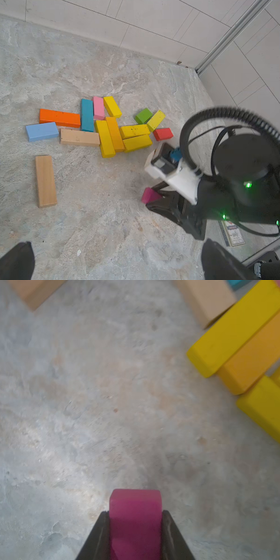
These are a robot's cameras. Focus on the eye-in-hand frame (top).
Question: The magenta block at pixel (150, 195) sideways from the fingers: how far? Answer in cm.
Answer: 6.4cm to the right

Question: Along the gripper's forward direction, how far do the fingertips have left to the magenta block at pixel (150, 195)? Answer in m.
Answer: approximately 0.234m

